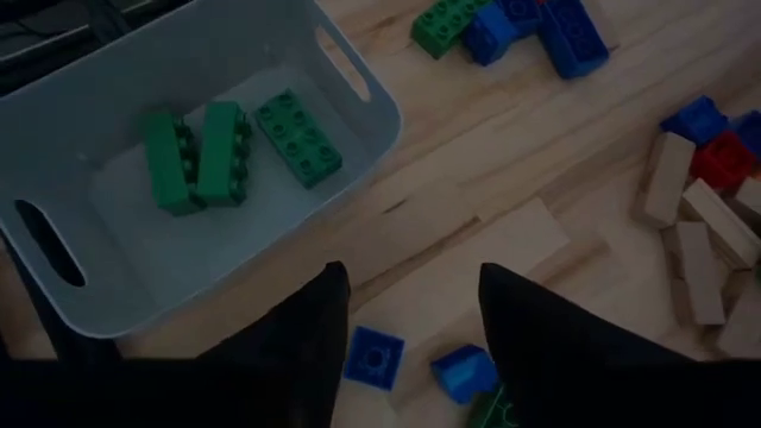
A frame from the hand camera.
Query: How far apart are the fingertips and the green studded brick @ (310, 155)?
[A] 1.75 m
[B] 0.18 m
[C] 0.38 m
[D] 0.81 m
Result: B
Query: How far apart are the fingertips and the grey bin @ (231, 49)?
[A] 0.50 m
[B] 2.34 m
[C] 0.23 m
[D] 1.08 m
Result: C
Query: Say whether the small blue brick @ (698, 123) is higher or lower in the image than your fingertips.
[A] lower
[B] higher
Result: B
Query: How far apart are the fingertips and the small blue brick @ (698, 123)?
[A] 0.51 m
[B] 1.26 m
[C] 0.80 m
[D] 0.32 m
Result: D
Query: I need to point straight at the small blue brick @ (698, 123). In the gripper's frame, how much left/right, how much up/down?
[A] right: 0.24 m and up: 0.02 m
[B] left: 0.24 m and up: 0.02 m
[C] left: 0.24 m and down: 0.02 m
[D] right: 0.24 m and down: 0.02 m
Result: A
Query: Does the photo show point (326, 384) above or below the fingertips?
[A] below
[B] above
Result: A
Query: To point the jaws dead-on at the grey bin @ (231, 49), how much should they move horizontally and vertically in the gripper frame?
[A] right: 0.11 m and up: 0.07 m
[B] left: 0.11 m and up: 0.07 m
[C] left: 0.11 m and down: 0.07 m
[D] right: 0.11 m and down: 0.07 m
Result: B
